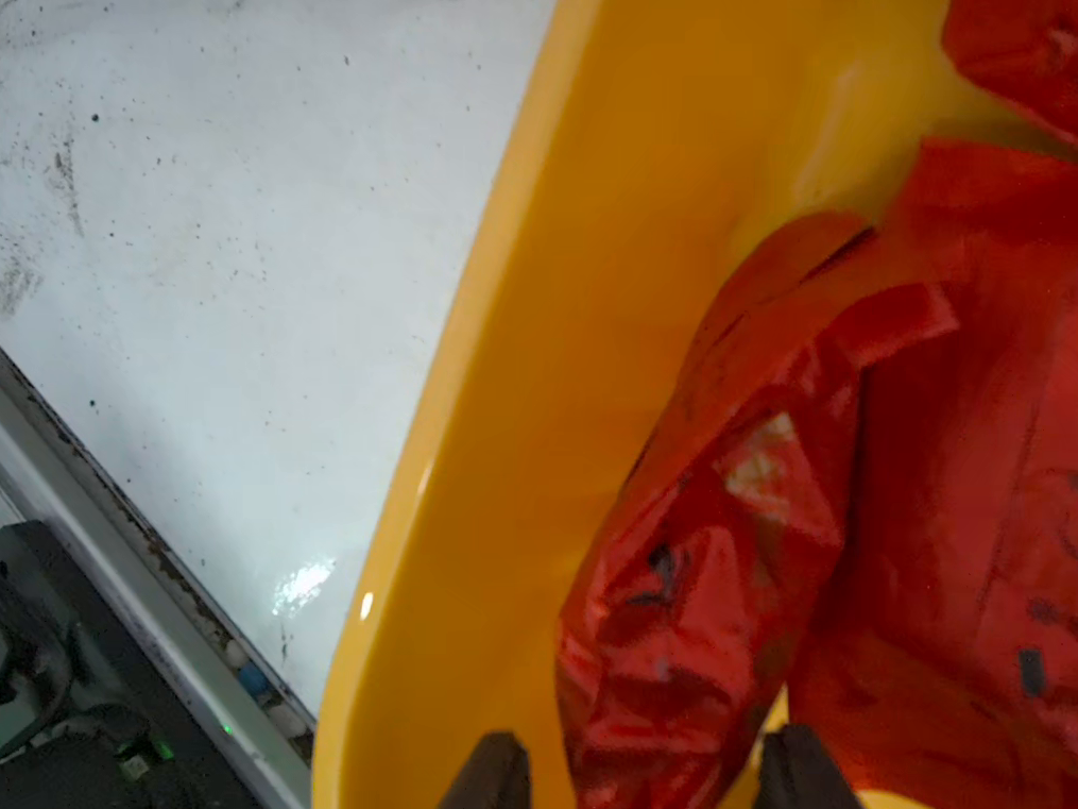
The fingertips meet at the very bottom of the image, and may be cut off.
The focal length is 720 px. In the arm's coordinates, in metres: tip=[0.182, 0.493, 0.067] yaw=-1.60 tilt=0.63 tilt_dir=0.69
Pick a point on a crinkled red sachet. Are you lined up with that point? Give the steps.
Crinkled red sachet: at (691, 576)
Spot straight below the gripper: (643, 767)
Error right in the image ≈ 0.009 m
Error up in the image ≈ 0.026 m
Image right, in the arm's axes = (cos(yaw), sin(yaw)) = (cos(-1.60), sin(-1.60)) = (-0.029, -1.000)
Image up, in the arm's axes = (-sin(yaw), cos(yaw)) = (1.000, -0.029)
Move = error right × image right + error up × image up = 0.009 × (-0.029, -1.000) + 0.026 × (1.000, -0.029) = (0.026, -0.010) m
New position = tip + move = (0.182, 0.493) + (0.026, -0.010) = (0.208, 0.483) m
Length of the move = √(0.026² + (-0.010)²) = 0.028 m
Lined up (within 0.02 m)? 0.028 ≥ 0.02, so no
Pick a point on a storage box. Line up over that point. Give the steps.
Storage box: at (625, 178)
Spot straight below the gripper: (643, 767)
Error right in the image ≈ -0.002 m
Error up in the image ≈ 0.073 m
Image right, in the arm's axes = (cos(yaw), sin(yaw)) = (cos(-1.60), sin(-1.60)) = (-0.029, -1.000)
Image up, in the arm's axes = (-sin(yaw), cos(yaw)) = (1.000, -0.029)
Move = error right × image right + error up × image up = -0.002 × (-0.029, -1.000) + 0.073 × (1.000, -0.029) = (0.073, 0.000) m
New position = tip + move = (0.182, 0.493) + (0.073, 0.000) = (0.255, 0.493) m
Length of the move = √(0.073² + 0.000²) = 0.073 m
Lined up before moving (within 0.02 m)? 0.073 ≥ 0.02, so no
